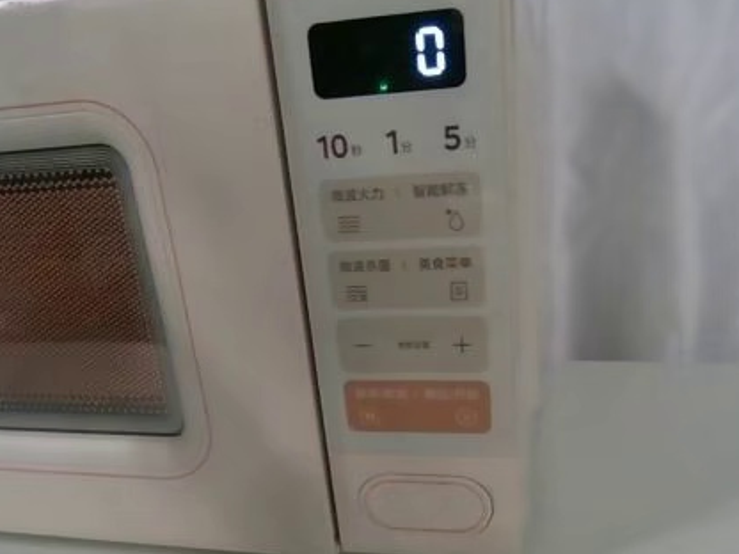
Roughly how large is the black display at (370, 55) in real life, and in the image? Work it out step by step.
True size ≈ 5.1 cm
Edges: (311, 61), (464, 46)
Size in pixels = √((464 - 311)² + (61 - 46)²) = 154 px
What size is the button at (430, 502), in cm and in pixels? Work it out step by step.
True size ≈ 5.4 cm
Edges: (362, 500), (490, 505)
Size in pixels = √((490 - 362)² + (505 - 500)²) = 128 px
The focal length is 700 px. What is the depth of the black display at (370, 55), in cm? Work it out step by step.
Depth = focal length · true size / size in pixels = 700 · 5.1 / 154 = 23.2 cm
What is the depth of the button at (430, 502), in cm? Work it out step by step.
Depth = focal length · true size / size in pixels = 700 · 5.4 / 128 = 29.5 cm
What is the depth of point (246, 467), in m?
0.309
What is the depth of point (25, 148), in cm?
27.1
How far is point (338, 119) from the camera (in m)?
0.241
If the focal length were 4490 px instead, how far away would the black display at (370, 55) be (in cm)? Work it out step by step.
Depth = focal length · true size / size in pixels = 4490 · 5.1 / 154 = 148.7 cm
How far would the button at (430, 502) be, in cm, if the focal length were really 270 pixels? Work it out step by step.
Depth = focal length · true size / size in pixels = 270 · 5.4 / 128 = 11.4 cm
